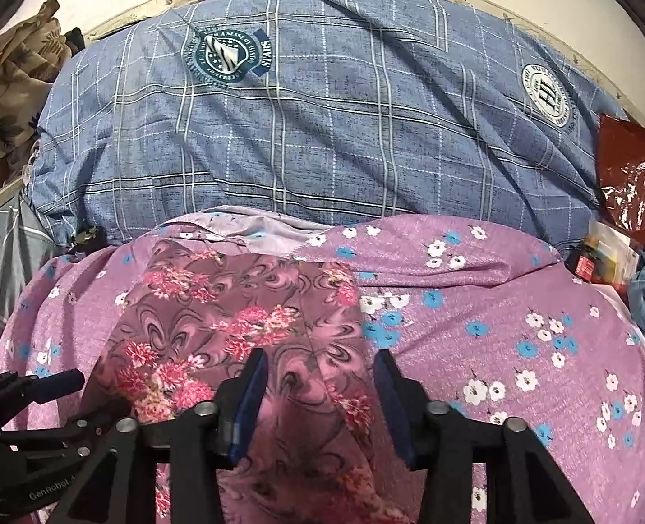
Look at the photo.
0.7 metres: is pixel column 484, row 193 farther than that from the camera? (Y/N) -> N
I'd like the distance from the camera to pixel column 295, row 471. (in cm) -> Looks like 10.7 centimetres.
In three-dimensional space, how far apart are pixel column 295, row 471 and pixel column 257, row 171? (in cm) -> The distance is about 34.3 centimetres.
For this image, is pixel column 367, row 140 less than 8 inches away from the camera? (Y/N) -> N
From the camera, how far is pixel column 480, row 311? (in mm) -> It's 253 millimetres away.
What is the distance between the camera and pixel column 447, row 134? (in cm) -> Estimated at 33.0 centimetres.
